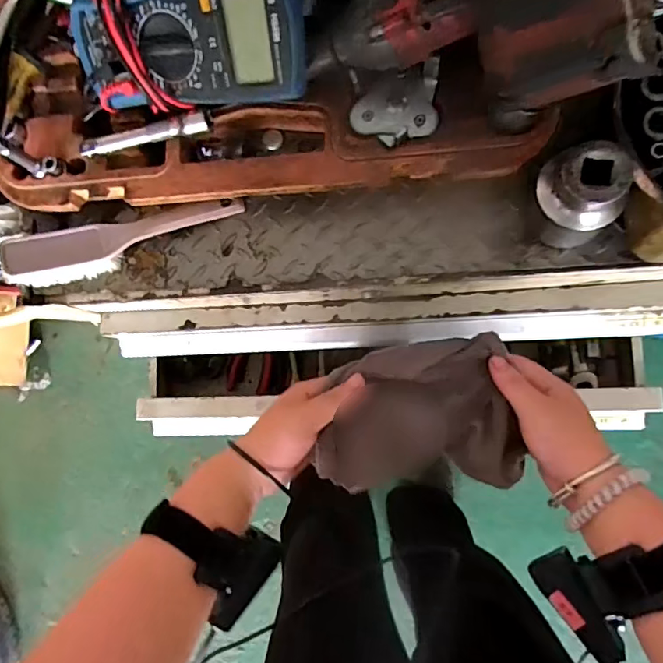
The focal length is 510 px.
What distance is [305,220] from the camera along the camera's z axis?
1.570 feet

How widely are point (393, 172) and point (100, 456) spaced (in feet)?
4.492

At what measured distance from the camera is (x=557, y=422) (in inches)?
14.15

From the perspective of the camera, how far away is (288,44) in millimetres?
379

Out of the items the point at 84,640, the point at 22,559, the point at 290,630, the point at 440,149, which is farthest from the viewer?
the point at 22,559

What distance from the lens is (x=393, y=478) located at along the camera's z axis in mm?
363

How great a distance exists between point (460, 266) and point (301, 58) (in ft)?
0.694

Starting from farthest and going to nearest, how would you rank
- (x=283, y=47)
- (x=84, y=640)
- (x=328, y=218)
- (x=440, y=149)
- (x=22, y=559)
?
(x=22, y=559), (x=328, y=218), (x=440, y=149), (x=283, y=47), (x=84, y=640)

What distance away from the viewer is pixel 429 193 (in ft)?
1.539

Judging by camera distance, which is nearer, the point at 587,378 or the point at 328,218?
the point at 328,218

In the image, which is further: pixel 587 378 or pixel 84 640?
pixel 587 378

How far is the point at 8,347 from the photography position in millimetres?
1210

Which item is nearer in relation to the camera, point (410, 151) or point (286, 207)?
point (410, 151)

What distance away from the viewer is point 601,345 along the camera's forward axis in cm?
61.5

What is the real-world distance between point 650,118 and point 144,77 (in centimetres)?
40.0

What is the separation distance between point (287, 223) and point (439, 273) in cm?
14.8

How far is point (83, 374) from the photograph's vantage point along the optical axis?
4.681 feet

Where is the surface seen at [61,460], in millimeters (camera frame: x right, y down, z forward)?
(-789, 374, 1436)

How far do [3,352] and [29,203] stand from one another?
35.73 inches

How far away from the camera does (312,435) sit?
347mm

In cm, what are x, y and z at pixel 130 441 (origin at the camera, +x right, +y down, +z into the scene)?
(-60.2, 32.8, 148.2)

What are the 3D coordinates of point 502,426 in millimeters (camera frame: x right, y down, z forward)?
(127, 71, 381)

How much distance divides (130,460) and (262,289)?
4.011 feet
